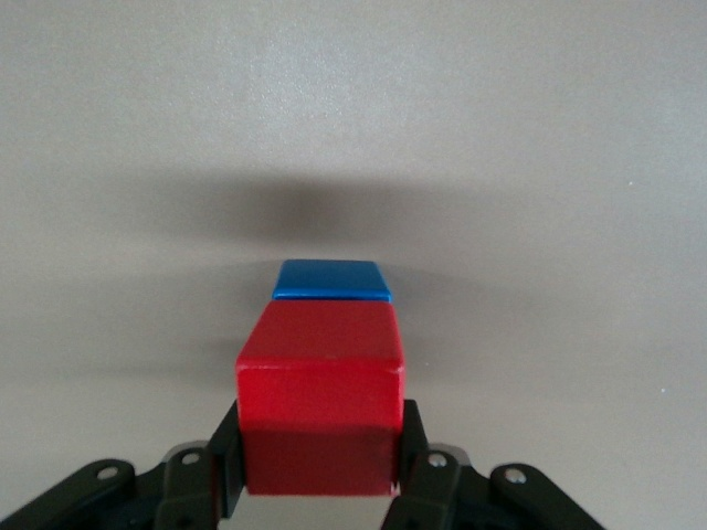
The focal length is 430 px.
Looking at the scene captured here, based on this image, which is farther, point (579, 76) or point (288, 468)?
point (579, 76)

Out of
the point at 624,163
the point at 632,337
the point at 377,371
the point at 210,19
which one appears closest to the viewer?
the point at 377,371

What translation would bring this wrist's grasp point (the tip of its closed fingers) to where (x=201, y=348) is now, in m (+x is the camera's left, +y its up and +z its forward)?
(0.071, 0.016, 0.062)

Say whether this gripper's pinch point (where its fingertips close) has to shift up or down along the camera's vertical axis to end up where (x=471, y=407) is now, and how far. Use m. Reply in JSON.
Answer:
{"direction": "down", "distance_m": 0.023}

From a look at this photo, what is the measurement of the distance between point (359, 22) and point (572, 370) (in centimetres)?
21.8

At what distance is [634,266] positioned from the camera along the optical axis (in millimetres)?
232

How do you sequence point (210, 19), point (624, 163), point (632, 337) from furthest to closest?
point (632, 337) → point (624, 163) → point (210, 19)

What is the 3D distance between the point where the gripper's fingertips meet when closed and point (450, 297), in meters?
0.10

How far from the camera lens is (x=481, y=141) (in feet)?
0.68

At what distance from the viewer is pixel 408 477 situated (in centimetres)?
11.7

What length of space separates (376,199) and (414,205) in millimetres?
20

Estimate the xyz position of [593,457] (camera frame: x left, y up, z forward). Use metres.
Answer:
(-0.149, -0.120, 0.265)

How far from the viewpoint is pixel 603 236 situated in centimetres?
22.6

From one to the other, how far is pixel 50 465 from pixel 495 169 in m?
0.29

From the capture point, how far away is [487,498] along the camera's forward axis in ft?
0.35

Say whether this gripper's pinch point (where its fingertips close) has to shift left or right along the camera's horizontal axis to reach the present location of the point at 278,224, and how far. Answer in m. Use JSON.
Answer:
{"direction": "left", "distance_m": 0.027}

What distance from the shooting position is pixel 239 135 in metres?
0.20

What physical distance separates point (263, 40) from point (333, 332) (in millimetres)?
136

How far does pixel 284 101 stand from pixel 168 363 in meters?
0.15

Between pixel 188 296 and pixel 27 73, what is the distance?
120 millimetres

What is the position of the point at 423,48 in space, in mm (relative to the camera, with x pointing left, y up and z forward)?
(-31, 100, 194)

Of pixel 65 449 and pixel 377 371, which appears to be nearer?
pixel 377 371

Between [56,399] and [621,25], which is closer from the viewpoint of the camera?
[621,25]

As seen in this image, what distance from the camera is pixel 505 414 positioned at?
25.1cm

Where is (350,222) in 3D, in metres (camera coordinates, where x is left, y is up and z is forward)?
(0.003, 0.022, 0.214)

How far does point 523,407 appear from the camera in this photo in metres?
0.25

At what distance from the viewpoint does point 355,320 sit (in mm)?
152
